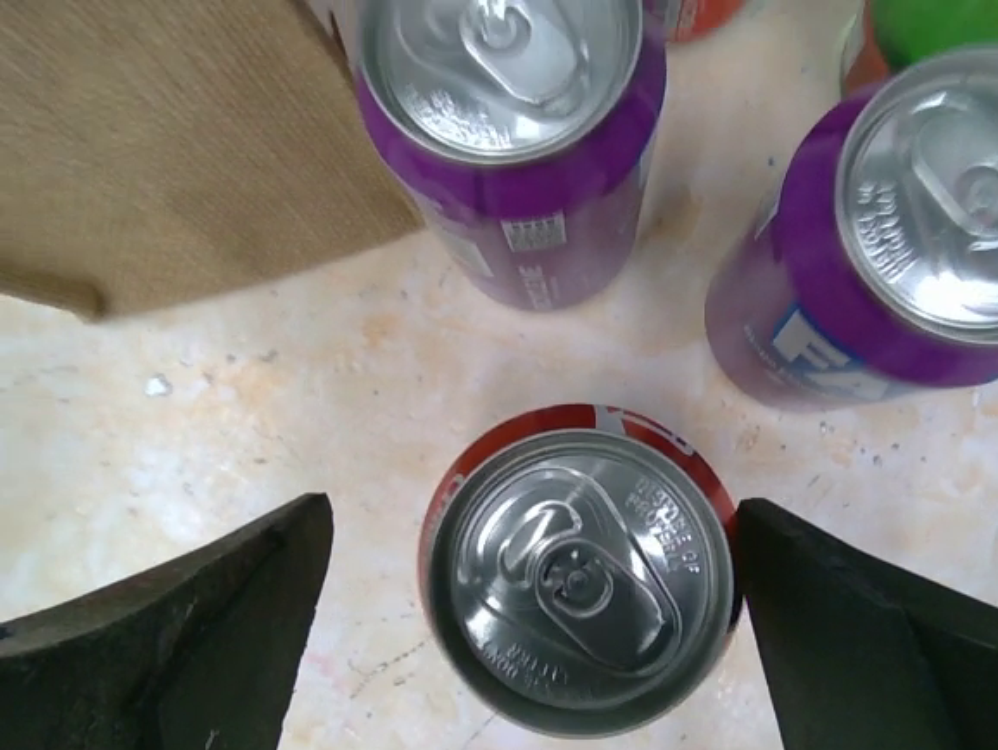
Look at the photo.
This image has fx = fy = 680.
The along-axis distance from the fingertips to the purple can at (511, 111) works out to 4.4 cm.
Measured at the fingertips, my distance to the beverage can at (581, 600) is 3.4 cm.
Centering the tool tip on the purple can at (511, 111) calls for a sideways translation of 0.4 cm to the left.
